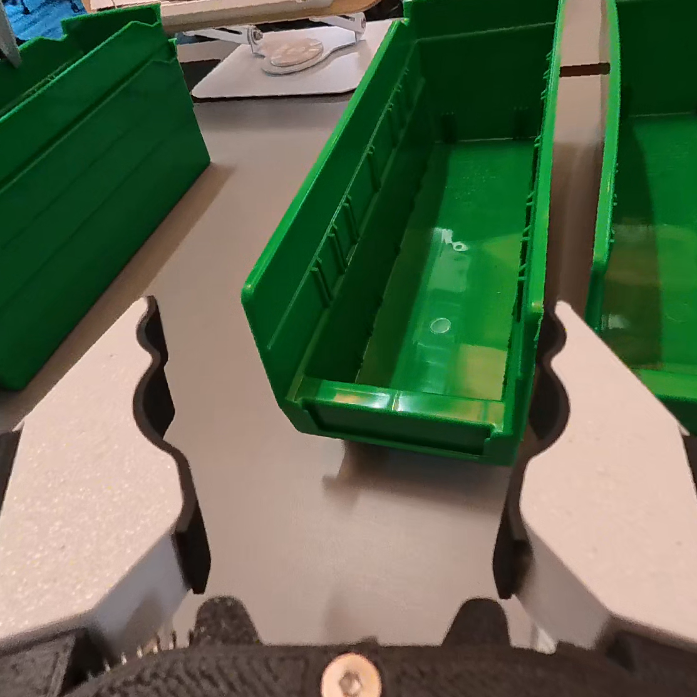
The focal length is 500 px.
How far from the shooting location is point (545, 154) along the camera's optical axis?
0.199 meters

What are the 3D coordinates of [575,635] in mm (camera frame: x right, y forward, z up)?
(29, 66, -37)

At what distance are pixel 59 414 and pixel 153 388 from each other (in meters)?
0.016

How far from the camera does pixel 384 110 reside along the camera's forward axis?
0.967 ft

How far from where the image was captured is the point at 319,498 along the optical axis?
239 millimetres

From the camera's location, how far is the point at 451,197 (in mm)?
354

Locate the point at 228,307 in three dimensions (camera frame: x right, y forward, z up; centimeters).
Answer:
(-7.9, 33.9, 2.8)

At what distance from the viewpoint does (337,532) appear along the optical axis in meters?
0.227

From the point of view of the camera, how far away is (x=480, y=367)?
0.262m

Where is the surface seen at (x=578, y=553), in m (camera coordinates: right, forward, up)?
(0.030, 0.067, -0.027)

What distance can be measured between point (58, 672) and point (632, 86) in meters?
0.435

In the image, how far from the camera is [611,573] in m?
0.065

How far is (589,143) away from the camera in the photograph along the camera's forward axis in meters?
0.360

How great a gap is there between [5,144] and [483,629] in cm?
34.8

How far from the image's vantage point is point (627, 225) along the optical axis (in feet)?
0.983
